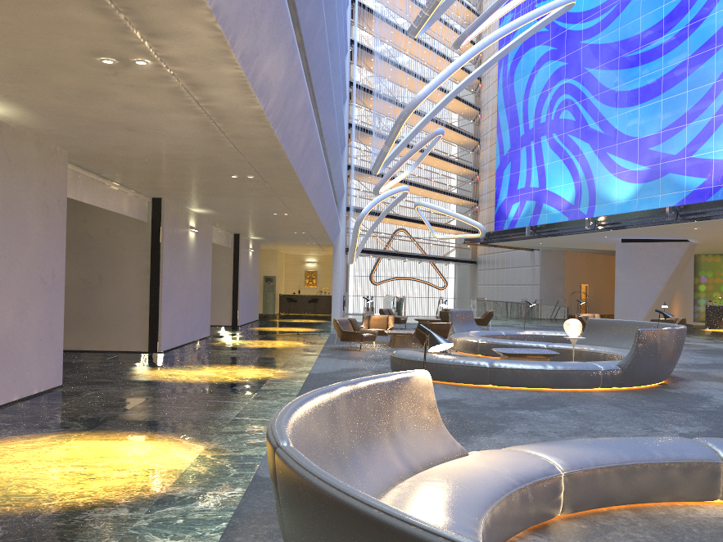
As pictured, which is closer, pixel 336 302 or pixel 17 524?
pixel 17 524

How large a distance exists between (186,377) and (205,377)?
344mm

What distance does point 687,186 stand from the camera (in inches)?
1082

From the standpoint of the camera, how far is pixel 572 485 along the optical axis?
482 cm

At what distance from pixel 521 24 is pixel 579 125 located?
9920mm

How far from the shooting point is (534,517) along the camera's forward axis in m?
4.55

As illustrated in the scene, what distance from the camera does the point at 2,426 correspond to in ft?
25.3

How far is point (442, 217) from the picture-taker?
5575cm

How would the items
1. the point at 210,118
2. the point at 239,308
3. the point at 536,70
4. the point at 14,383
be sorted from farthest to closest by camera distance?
1. the point at 536,70
2. the point at 239,308
3. the point at 14,383
4. the point at 210,118

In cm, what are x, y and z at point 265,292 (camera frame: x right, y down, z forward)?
(-512, 117, 3893)

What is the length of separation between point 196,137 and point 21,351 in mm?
3566

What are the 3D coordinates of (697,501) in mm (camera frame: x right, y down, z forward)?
(2447, 1680, 5201)

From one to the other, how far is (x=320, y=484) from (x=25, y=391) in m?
8.67

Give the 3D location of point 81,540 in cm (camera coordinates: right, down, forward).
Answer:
(-168, 162, 436)

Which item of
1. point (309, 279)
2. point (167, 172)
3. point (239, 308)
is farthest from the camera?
point (309, 279)

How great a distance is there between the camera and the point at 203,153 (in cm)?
1070

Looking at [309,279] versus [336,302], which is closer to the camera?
[336,302]

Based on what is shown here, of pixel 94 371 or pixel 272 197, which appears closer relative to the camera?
pixel 94 371

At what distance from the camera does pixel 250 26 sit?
20.1ft

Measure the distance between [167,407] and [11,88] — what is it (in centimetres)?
408

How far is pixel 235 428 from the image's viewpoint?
7836 millimetres

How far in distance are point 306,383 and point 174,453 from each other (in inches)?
195

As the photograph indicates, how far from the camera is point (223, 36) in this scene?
5638 mm
